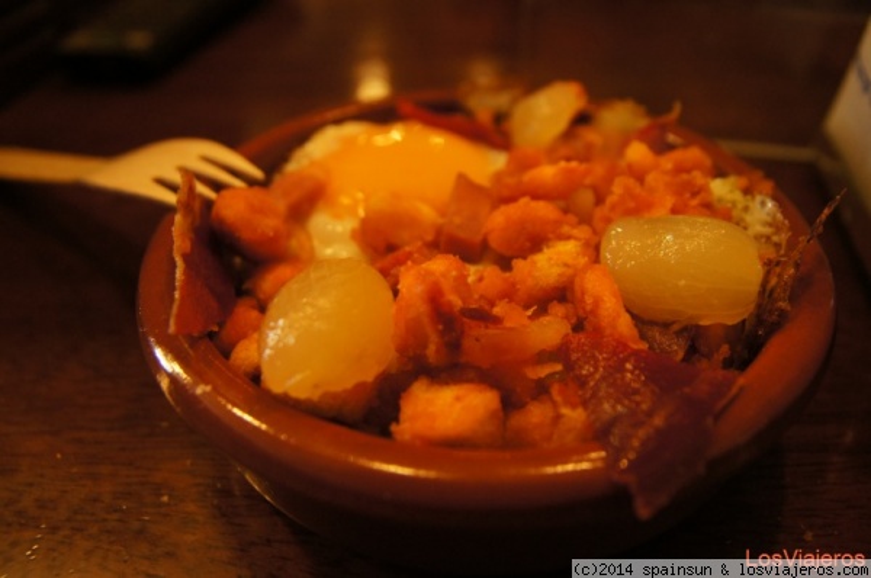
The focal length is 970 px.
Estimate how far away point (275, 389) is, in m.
0.177
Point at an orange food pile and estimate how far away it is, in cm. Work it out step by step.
Location: (492, 275)
Endpoints: (214, 336), (771, 188)
Span in pixels = √((771 - 214)² + (336 - 188)²) = 576 px
Actual span ≈ 12.4 cm
Depth = focal length · actual span / span in pixels = 970 · 12.4 / 576 = 20.9 cm
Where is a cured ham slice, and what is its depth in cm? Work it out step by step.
Location: (646, 414)
Endpoints: (590, 333), (690, 479)
Span in pixels = √((690 - 590)² + (479 - 333)²) = 177 px
Actual span ≈ 3.1 cm
Depth = focal length · actual span / span in pixels = 970 · 3.1 / 177 = 17.0 cm
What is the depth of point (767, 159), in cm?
32.5
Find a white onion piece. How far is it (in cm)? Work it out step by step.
Location: (684, 267)
Endpoints: (601, 251), (759, 282)
Span in pixels = √((759 - 601)² + (282 - 251)²) = 161 px
Actual span ≈ 3.2 cm
Depth = focal length · actual span / span in pixels = 970 · 3.2 / 161 = 19.3 cm
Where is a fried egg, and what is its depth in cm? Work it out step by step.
Location: (383, 173)
Endpoints: (285, 167), (503, 153)
Span in pixels = √((503 - 285)² + (167 - 153)²) = 218 px
Actual span ≈ 6.0 cm
Depth = focal length · actual span / span in pixels = 970 · 6.0 / 218 = 26.7 cm
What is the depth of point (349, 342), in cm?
17.7
